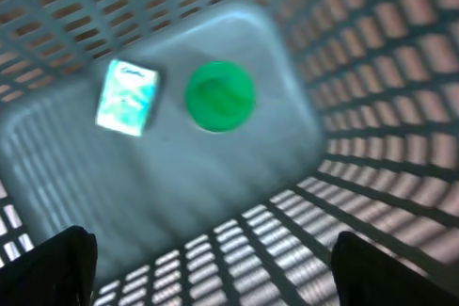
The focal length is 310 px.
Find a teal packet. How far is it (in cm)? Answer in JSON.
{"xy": [132, 80], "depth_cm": 33.4}
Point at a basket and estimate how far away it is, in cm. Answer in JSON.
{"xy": [366, 153], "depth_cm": 30.1}
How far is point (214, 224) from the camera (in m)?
0.36
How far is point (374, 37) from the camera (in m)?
0.24
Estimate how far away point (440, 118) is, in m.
0.22
